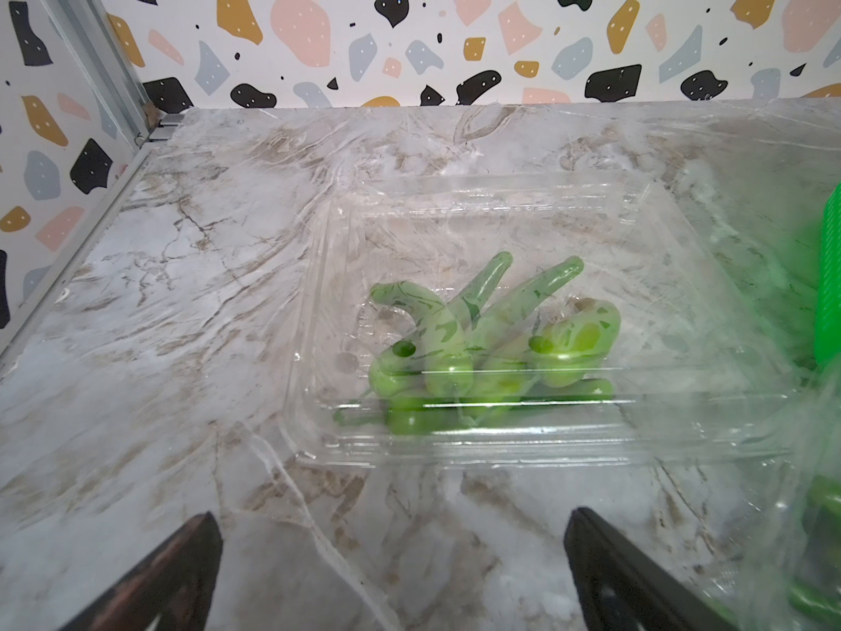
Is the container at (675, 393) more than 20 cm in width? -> Yep
